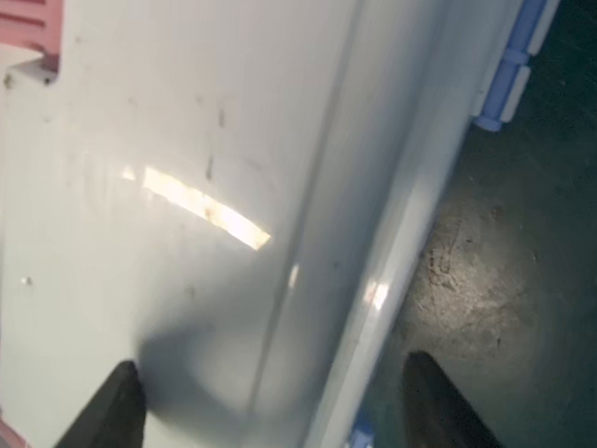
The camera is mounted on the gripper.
> Is pixel 500,303 nearer the camera than pixel 149,319, or is it the reverse?
That's pixel 149,319.
> Which is at less depth: pixel 330,12 or pixel 42,131?
Pretty sure it's pixel 330,12.
> Pixel 470,352 or pixel 360,378: which one is farther away from the camera?
Farther: pixel 470,352
> Work out how far pixel 85,325 is from the camera's viewpoint. (Unit: centimetres)
9.8cm from the camera.
> dist pixel 85,325 to pixel 360,378? (Unit: centimetres)
It's about 5.6cm.
